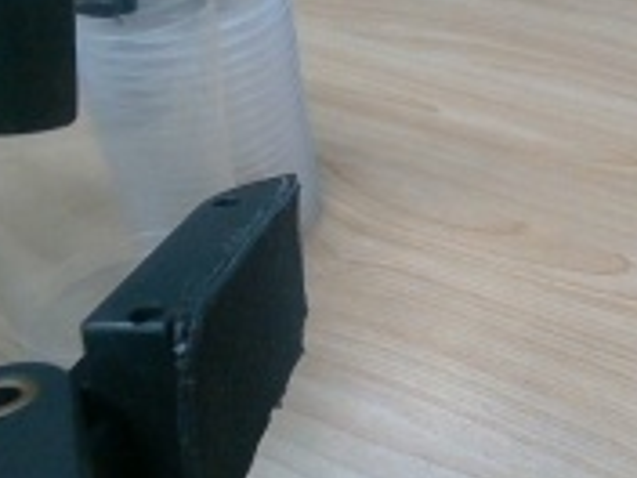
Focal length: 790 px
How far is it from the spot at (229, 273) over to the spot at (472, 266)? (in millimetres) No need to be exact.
203 millimetres.
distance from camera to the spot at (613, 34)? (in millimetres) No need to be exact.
401 millimetres.
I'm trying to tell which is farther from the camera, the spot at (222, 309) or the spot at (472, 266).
The spot at (472, 266).
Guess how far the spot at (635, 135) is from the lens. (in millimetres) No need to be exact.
324 millimetres.
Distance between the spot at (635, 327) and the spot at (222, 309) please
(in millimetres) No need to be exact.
197 millimetres.
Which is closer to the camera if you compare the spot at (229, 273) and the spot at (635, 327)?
The spot at (229, 273).
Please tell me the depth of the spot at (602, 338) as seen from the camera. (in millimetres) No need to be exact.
240 millimetres.
